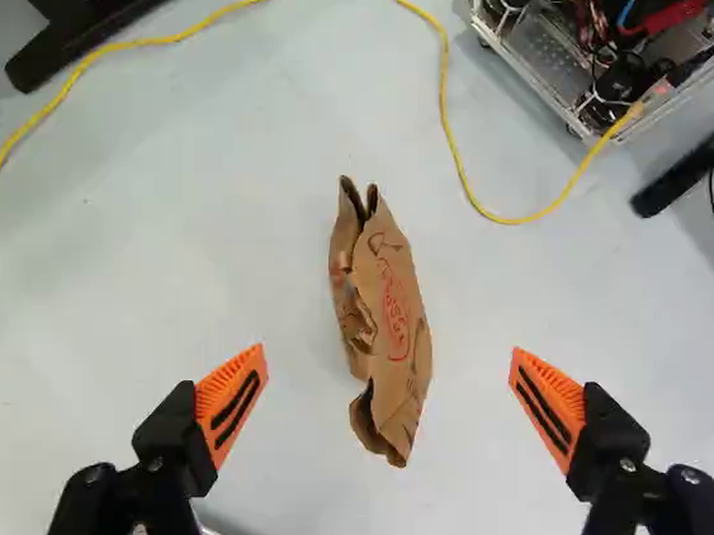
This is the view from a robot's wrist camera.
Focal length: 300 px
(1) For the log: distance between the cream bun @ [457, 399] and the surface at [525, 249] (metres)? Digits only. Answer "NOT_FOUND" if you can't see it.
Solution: NOT_FOUND
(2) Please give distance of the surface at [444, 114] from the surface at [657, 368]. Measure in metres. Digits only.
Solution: 0.831
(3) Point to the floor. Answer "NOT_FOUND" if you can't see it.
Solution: [161, 265]
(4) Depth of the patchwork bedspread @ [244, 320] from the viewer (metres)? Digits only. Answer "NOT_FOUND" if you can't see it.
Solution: NOT_FOUND
